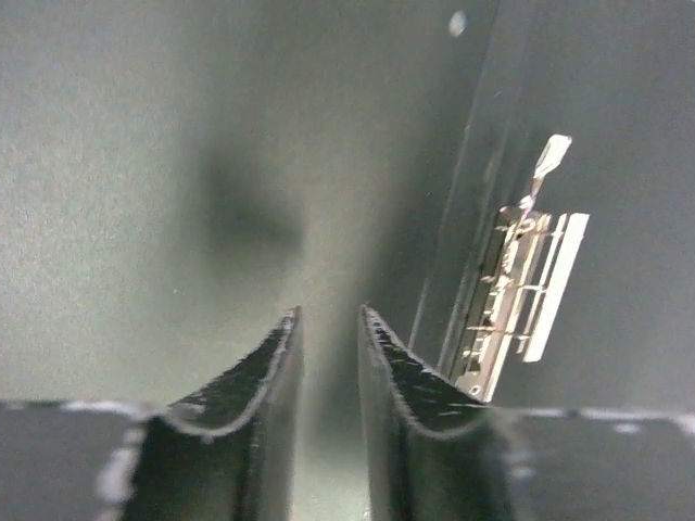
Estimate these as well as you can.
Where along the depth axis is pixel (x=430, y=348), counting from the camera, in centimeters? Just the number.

22.5

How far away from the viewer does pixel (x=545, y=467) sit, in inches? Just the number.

1.2

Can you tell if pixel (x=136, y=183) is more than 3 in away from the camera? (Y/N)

Y

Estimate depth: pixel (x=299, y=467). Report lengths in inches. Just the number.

8.8

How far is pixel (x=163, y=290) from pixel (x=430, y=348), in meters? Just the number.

0.124

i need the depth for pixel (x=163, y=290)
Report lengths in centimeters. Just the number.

17.5

